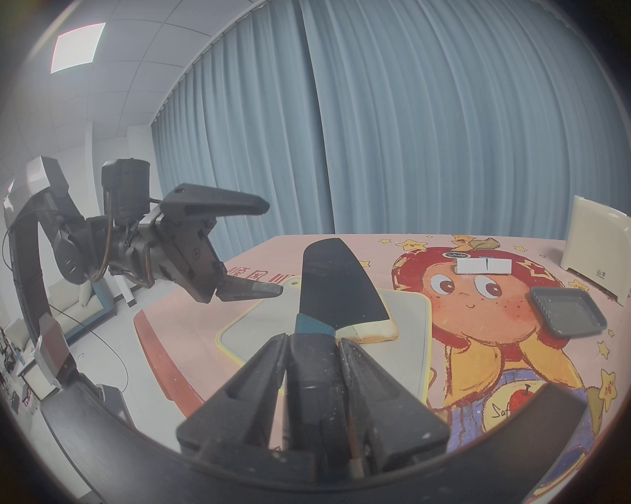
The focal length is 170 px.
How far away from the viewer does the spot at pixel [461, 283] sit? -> 22.9 cm
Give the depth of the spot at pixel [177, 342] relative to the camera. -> 19.7 cm
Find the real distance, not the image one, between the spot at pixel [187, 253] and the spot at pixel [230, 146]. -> 152.4 cm
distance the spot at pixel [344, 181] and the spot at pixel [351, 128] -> 32.6 cm
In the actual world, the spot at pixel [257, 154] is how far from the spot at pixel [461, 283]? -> 144.7 cm
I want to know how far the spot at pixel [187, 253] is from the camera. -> 12.3 cm
